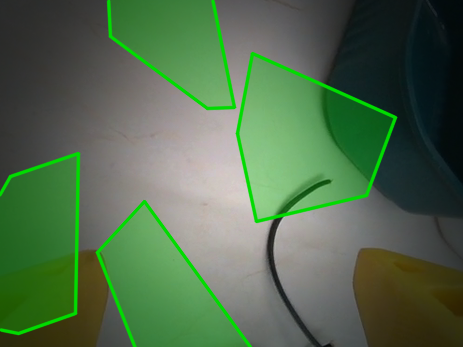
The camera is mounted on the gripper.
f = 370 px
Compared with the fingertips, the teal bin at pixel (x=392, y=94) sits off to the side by 9 cm to the right.
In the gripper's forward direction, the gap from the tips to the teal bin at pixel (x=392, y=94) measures 12 cm.
